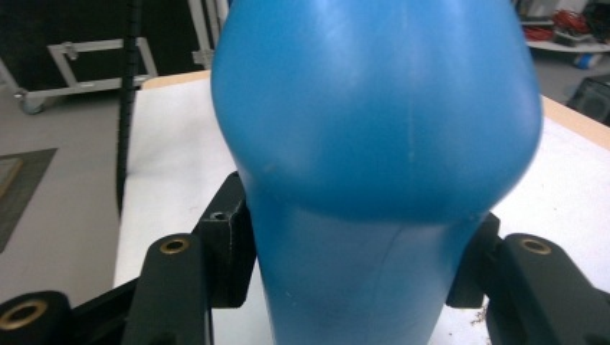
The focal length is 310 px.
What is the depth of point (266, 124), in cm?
4.9
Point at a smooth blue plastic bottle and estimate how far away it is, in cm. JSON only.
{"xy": [376, 92], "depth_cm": 4.6}
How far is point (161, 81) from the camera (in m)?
0.510
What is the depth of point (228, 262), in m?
0.074
